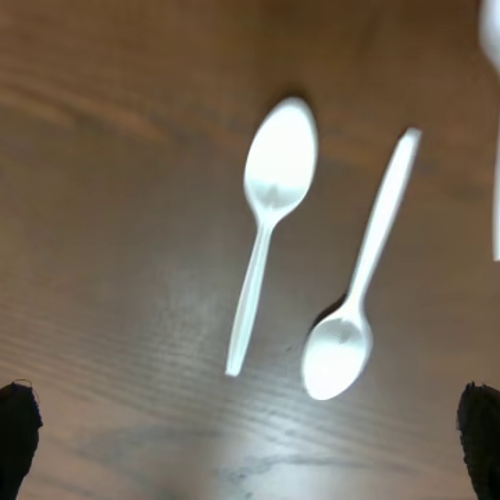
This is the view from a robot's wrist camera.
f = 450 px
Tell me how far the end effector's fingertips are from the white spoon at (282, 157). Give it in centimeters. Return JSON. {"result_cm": 18.1}
